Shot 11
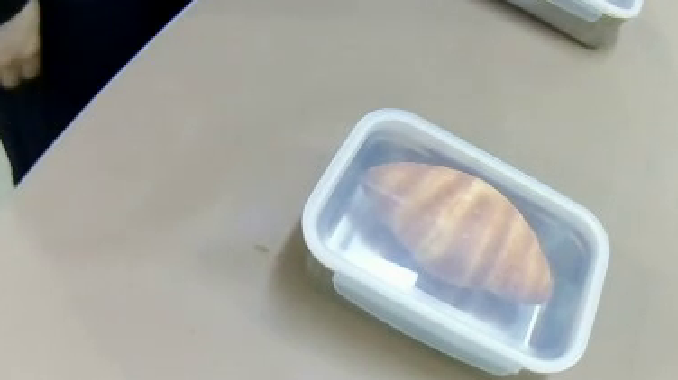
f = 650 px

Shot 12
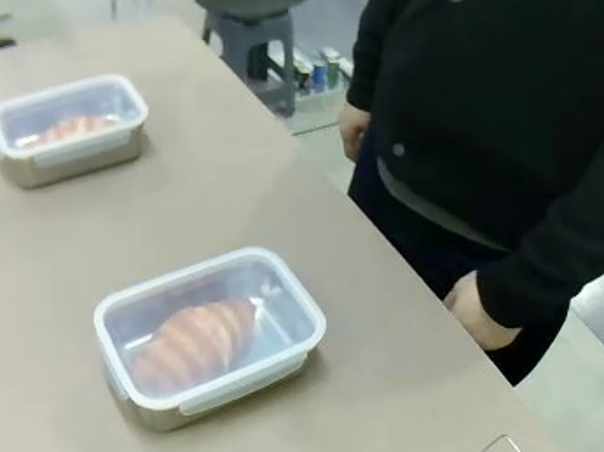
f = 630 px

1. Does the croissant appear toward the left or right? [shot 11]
right
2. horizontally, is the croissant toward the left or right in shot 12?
left
